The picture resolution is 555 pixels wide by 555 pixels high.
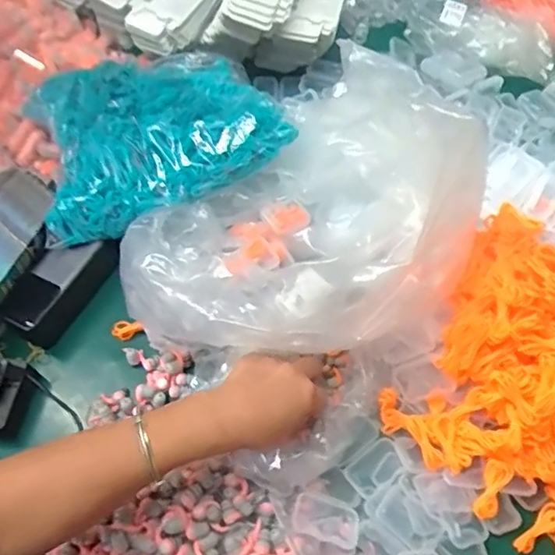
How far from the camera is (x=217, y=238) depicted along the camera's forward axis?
58.3cm

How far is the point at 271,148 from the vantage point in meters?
0.606

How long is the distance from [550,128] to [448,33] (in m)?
0.195

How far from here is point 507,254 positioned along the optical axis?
50.6cm

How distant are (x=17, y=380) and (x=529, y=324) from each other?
48.7 centimetres

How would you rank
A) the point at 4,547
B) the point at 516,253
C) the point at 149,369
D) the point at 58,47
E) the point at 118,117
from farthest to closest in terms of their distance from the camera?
1. the point at 58,47
2. the point at 118,117
3. the point at 149,369
4. the point at 516,253
5. the point at 4,547

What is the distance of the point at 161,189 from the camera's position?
2.018 ft

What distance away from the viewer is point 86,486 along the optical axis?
397mm

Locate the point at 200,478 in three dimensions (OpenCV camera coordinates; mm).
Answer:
(-68, 179, 498)

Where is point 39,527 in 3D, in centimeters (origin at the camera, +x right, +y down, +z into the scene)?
(-16.4, 17.2, 38.5)

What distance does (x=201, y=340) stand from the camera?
0.501 meters

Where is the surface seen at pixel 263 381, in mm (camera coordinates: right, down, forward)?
(-12, 86, 463)

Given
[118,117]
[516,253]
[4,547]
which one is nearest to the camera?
[4,547]

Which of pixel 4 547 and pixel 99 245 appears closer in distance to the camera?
pixel 4 547

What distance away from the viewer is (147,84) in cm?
67.0

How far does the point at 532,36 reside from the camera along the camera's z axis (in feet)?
2.563

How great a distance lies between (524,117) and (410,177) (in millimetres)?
280

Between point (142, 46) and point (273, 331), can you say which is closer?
point (273, 331)

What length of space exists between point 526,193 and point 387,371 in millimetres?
243

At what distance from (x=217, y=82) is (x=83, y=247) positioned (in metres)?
0.259

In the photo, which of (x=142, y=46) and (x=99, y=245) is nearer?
(x=99, y=245)

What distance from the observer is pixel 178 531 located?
464 mm

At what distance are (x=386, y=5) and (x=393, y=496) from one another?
0.681 m
